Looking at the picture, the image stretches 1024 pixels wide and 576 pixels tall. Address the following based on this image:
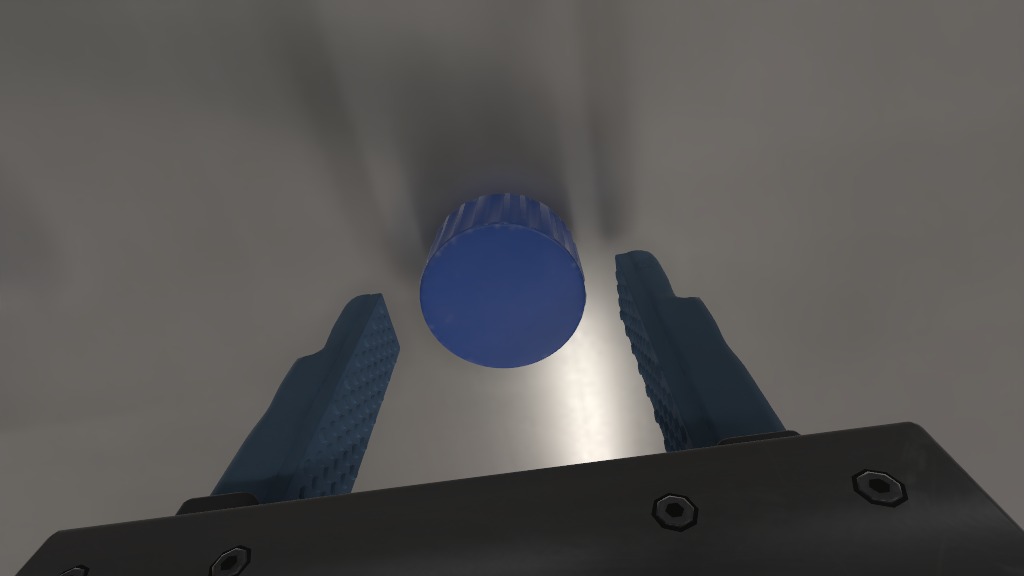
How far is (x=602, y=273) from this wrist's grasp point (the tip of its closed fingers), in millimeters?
40

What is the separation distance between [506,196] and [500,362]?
0.05 metres

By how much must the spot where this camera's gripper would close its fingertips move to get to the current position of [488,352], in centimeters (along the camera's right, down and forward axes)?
(-0.4, 1.5, 0.4)

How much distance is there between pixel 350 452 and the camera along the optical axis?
114mm

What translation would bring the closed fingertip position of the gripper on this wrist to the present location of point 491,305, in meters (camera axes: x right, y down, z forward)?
(-0.003, 0.001, -0.003)

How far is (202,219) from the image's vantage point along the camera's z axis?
0.17 m

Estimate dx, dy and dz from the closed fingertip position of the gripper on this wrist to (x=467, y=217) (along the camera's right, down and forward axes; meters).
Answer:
(-0.010, -0.024, -0.003)

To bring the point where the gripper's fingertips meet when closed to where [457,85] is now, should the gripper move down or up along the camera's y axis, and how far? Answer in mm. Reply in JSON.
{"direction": "up", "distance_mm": 61}

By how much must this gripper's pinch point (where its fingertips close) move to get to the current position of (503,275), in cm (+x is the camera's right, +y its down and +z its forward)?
(0.0, -0.8, -0.7)

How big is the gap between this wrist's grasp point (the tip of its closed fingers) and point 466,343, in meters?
0.02

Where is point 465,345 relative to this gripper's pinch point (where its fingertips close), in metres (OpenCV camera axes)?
(-0.011, 0.013, 0.003)

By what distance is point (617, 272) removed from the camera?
13.9 centimetres

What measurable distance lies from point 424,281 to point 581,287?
4.4cm

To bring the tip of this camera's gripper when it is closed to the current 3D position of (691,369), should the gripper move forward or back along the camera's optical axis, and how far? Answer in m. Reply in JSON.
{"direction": "back", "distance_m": 0.058}

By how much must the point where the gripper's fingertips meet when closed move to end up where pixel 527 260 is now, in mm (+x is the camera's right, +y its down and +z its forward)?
(7, -12, -9)

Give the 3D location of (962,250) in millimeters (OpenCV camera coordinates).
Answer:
(145, -12, 170)

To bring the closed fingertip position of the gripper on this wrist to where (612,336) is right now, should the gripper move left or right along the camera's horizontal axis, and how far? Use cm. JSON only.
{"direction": "right", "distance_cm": 3.8}

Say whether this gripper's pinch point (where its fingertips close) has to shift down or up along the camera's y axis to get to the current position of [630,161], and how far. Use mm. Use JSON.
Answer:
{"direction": "up", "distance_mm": 42}

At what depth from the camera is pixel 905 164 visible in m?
0.16

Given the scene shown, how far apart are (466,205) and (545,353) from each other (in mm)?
50
